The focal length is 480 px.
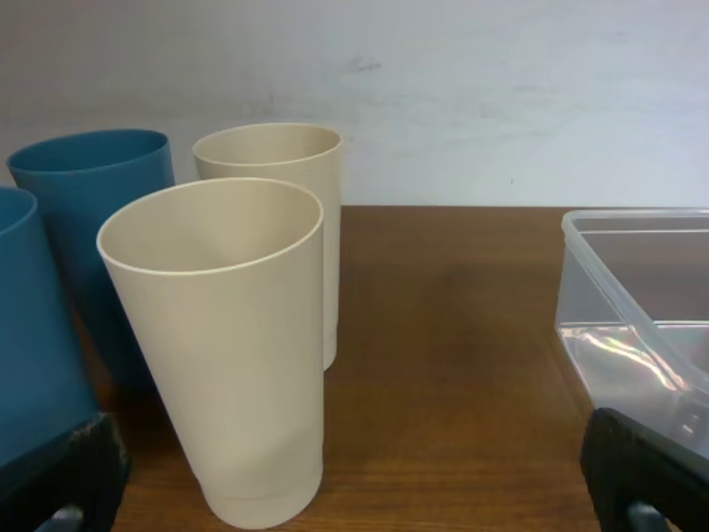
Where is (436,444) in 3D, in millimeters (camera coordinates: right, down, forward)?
(52, 112, 300)

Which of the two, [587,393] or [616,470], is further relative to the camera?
[587,393]

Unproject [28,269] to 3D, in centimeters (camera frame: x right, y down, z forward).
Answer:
(-13.9, 0.2, 20.5)

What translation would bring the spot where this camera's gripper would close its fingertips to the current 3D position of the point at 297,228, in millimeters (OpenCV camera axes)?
(-26, -51, 129)

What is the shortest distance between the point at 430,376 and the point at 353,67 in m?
0.374

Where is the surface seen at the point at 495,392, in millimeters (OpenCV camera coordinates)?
(100, 89, 337)

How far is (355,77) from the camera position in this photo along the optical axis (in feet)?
1.833

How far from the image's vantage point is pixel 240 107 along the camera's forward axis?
23.02 inches

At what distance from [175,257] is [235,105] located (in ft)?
1.317

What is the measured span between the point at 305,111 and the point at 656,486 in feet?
1.856

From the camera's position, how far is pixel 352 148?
1.977 feet

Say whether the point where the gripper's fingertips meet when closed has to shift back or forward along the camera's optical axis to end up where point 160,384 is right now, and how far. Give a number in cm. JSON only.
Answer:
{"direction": "forward", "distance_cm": 10.8}

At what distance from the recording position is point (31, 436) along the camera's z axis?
22.8 centimetres

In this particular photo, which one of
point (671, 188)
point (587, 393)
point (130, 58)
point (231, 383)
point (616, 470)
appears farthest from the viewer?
point (671, 188)

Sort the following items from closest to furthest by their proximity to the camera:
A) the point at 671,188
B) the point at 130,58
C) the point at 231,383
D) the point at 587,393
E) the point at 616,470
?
1. the point at 616,470
2. the point at 231,383
3. the point at 587,393
4. the point at 130,58
5. the point at 671,188

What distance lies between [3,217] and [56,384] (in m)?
0.088

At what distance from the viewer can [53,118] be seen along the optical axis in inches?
23.85

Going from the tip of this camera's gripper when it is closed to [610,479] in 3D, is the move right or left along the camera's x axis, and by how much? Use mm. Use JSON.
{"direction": "right", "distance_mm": 46}

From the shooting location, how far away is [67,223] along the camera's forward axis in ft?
0.871

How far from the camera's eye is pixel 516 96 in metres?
0.558

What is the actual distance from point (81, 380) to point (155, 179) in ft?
0.387

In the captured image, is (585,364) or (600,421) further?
(585,364)

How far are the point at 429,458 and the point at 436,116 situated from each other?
0.416m

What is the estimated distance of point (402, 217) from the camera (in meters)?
0.593

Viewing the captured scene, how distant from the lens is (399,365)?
0.363 m

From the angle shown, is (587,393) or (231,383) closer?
(231,383)

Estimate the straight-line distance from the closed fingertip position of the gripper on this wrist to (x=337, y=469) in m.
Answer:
0.211
